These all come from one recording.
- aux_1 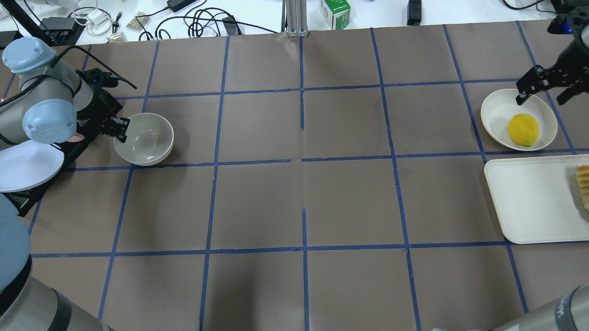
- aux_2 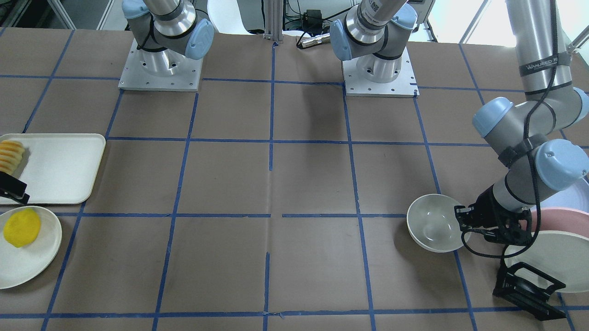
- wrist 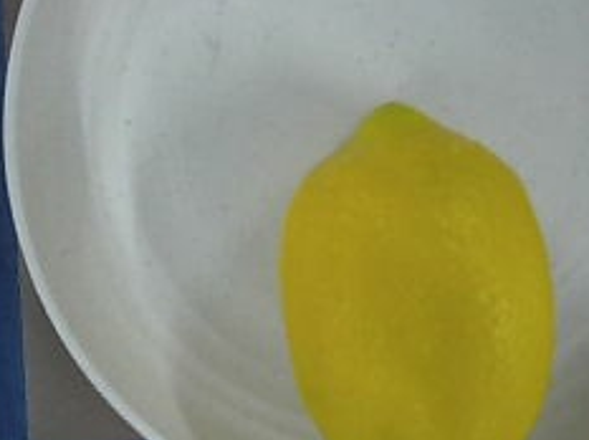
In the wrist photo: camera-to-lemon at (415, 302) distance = 10 inches.
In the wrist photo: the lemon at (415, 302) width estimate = 3 inches.
